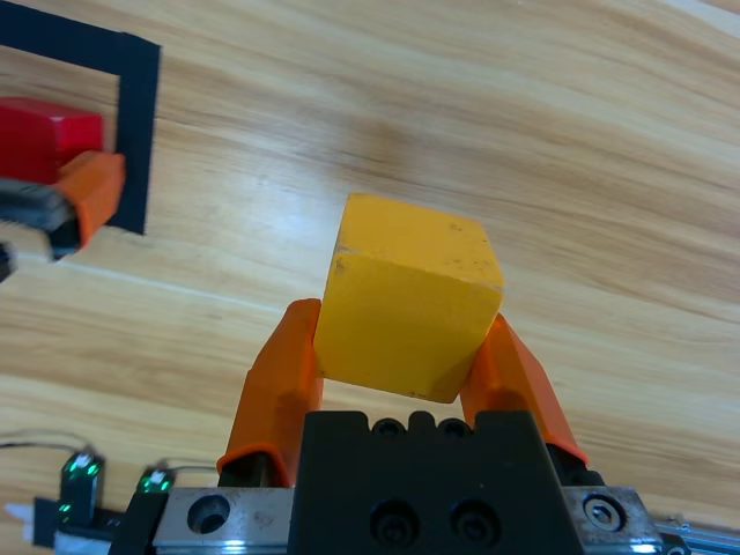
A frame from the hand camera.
the yellow cube real width (millimeters):
42
distance from camera to the yellow cube (millimeters):
110
